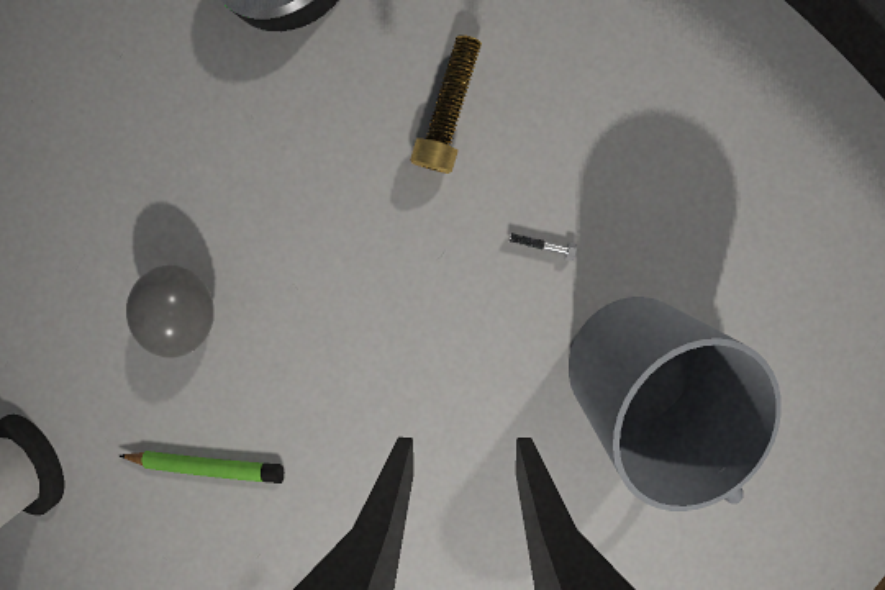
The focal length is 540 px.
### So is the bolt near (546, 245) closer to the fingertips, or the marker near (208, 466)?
The bolt

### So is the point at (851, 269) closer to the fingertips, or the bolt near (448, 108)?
The bolt near (448, 108)

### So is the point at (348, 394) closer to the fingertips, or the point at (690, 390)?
The point at (348, 394)

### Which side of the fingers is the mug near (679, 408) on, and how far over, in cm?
Right by 13.7 centimetres

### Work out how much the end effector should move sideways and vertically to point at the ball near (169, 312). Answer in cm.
Left by 16.6 centimetres, up by 2.4 centimetres

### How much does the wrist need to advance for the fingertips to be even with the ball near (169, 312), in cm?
11.1 centimetres

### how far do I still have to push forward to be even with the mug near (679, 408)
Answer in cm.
15.2 centimetres

